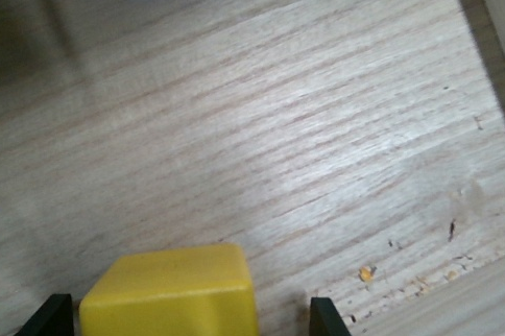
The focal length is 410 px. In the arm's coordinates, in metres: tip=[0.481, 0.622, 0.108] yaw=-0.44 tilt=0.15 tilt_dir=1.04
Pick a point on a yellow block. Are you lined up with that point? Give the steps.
Yellow block: pixel (169, 325)
Where the gripper would land: (195, 307)
Gap right in the picture ≈ -0.004 m
Gap up in the picture ≈ 0.014 m, ignoring height (the point only appears below the landing spot because of the viewpoint)
Picture right, in the arm's axes = (cos(yaw), sin(yaw)) = (cos(-0.44), sin(-0.44)) = (0.905, -0.426)
Picture up, in the arm's axes = (-sin(yaw), cos(yaw)) = (0.426, 0.905)
Move = gap right · picture right + gap up · picture up = -0.004 · (0.905, -0.426) + 0.014 · (0.426, 0.905) = (0.002, 0.014) m
Goal = tip + move = (0.481, 0.622) + (0.002, 0.014) = (0.483, 0.636) m
Distance to move = √(0.002² + 0.014²) = 0.014 m
Lined up (within 0.02 m)? 0.014 < 0.02, so yes
